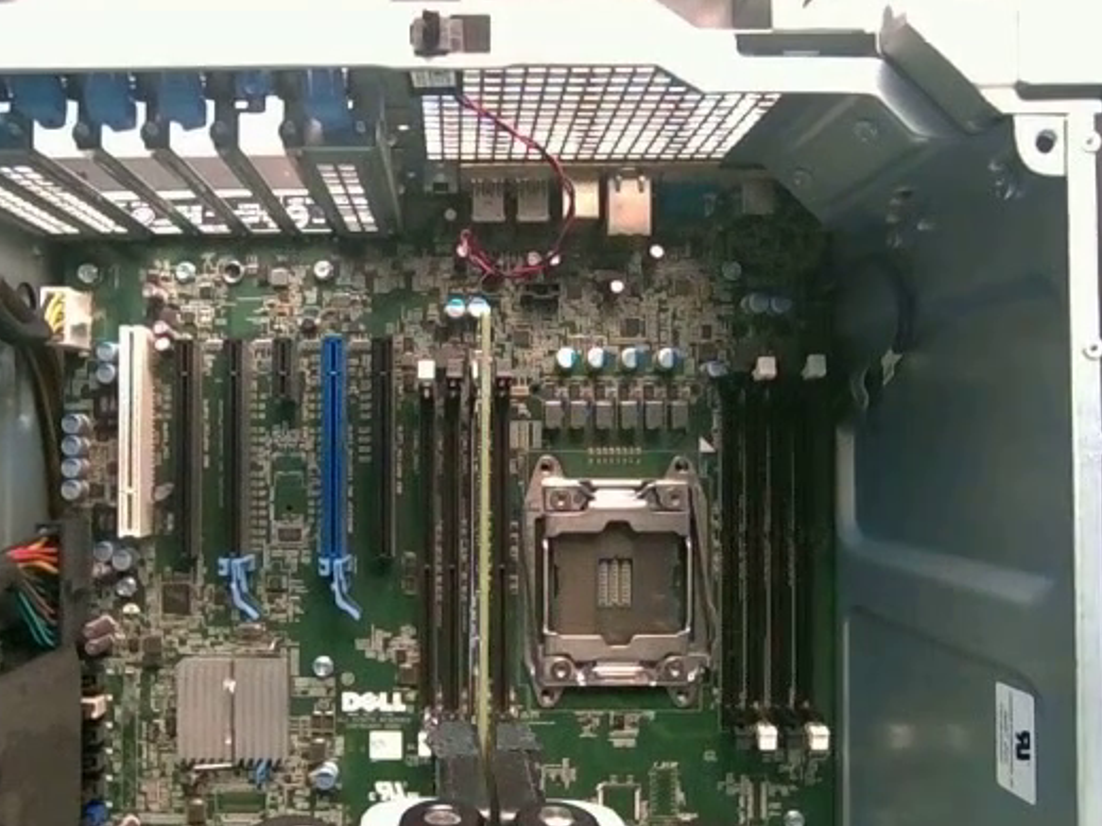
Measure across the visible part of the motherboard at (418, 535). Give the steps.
Real size ≈ 30.3 cm
Edges: (96, 547), (828, 521)
Apparent size = √((828 − 96)² + (547 − 521)²) = 732 px
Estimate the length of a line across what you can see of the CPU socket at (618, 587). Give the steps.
Real size ≈ 8.5 cm
Edges: (618, 478), (618, 686)
Apparent size = 686 − 478 = 208 px
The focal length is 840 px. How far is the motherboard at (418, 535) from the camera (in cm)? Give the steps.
Depth = focal length × real size ÷ apparent size = 840 × 30.3 ÷ 732 = 34.8 cm
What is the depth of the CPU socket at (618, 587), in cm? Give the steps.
Depth = focal length × real size ÷ apparent size = 840 × 8.5 ÷ 208 = 34.3 cm
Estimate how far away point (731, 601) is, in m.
0.343
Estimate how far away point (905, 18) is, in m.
0.205
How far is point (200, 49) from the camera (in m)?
0.202
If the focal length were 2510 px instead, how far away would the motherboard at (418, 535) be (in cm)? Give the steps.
Depth = focal length × real size ÷ apparent size = 2510 × 30.3 ÷ 732 = 103.9 cm
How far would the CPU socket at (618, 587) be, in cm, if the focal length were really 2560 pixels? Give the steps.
Depth = focal length × real size ÷ apparent size = 2560 × 8.5 ÷ 208 = 104.6 cm
